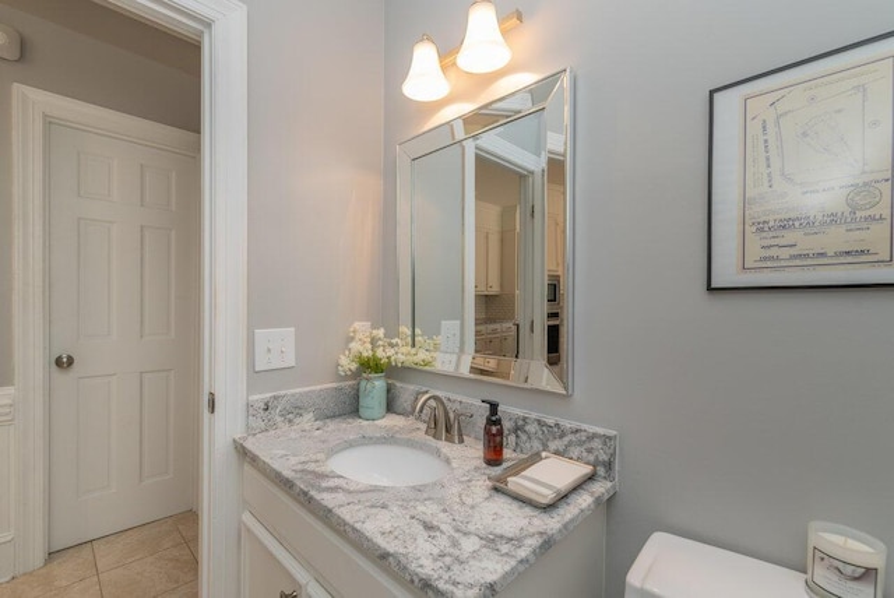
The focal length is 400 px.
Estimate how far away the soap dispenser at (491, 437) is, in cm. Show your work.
Endpoints: (492, 400), (494, 466)
True span: about 16.7 cm
Apparent span = sqrt((494 - 492)^2 + (466 - 400)^2) = 66 px
Depth = focal length * true span / apparent span = 400 * 16.7 / 66 = 101.2 cm
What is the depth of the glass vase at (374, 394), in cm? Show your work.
Endpoints: (372, 374), (372, 420)
True span: about 16.1 cm
Apparent span = 420 - 374 = 46 px
Depth = focal length * true span / apparent span = 400 * 16.1 / 46 = 140.0 cm
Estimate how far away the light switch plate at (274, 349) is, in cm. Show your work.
Endpoints: (274, 328), (274, 370)
True span: about 13.3 cm
Apparent span = 370 - 328 = 42 px
Depth = focal length * true span / apparent span = 400 * 13.3 / 42 = 126.7 cm
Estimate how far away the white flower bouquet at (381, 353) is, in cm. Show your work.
Endpoints: (338, 357), (436, 356)
True span: about 34.6 cm
Apparent span = sqrt((436 - 338)^2 + (357 - 356)^2) = 98 px
Depth = focal length * true span / apparent span = 400 * 34.6 / 98 = 141.2 cm
